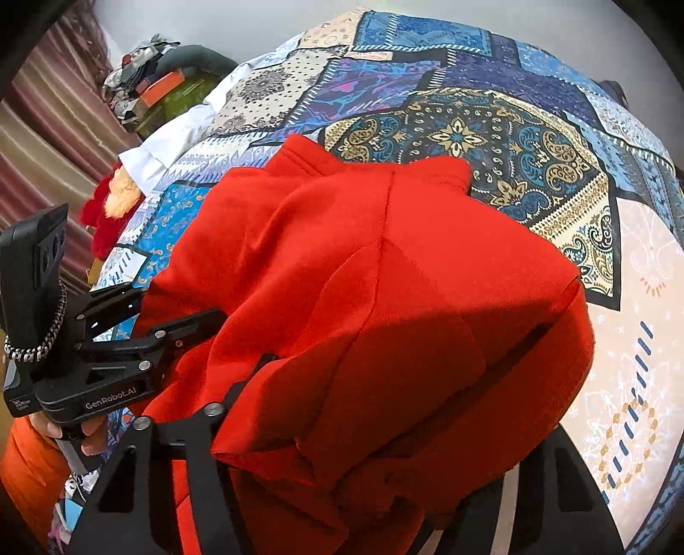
Tell me: pixel (407,86) or pixel (204,121), which is nearer the camera?
pixel (407,86)
Less than 2.5 centimeters from the camera: is that where pixel (225,480) is? Write 1 for yes and 0 for no.
0
How far is the white cloth at pixel (171,145) from me, looking through this camera?
approximately 40.4 centimeters
Would you say pixel (349,86) sits under 20 centimeters away from the camera? Write 1 for yes and 0 for no.
0
I'm checking: pixel (199,106) further than 85 centimeters from the camera? Write 1 for yes and 0 for no.
0
